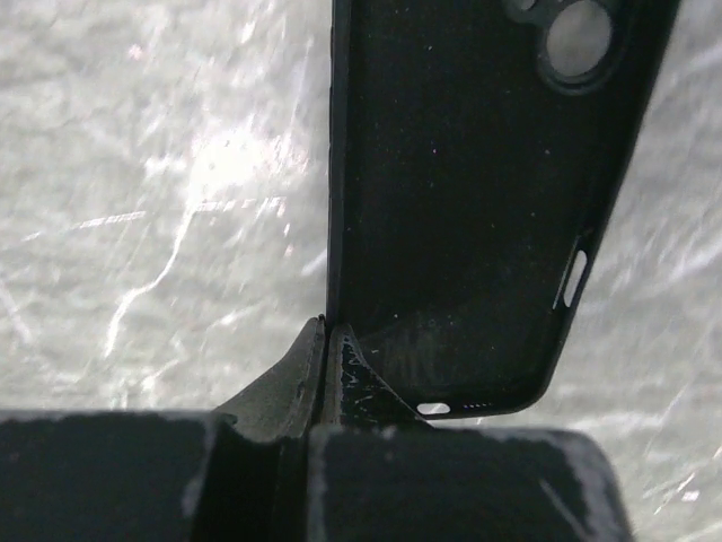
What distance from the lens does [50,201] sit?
6.42 inches

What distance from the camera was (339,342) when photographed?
4.80 inches

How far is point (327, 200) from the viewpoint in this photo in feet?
0.513

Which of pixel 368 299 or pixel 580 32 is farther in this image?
pixel 368 299

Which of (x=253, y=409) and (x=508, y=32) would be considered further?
(x=508, y=32)

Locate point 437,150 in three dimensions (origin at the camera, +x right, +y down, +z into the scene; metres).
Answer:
(0.022, -0.034, 0.140)

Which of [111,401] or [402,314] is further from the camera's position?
[111,401]

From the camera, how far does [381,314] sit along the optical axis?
169mm

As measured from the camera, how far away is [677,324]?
0.584 feet

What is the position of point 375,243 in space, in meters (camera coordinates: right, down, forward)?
(0.004, -0.009, 0.156)

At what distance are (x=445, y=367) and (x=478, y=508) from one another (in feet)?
0.506

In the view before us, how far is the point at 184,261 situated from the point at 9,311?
0.285 feet

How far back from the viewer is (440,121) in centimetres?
13.5

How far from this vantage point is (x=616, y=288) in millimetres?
170

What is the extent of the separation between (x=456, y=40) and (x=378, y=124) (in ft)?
0.095

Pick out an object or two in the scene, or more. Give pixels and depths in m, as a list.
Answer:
- empty black phone case [463, 203]: 0.149 m

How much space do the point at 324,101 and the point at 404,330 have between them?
82mm

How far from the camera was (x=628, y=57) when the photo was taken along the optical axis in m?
0.126
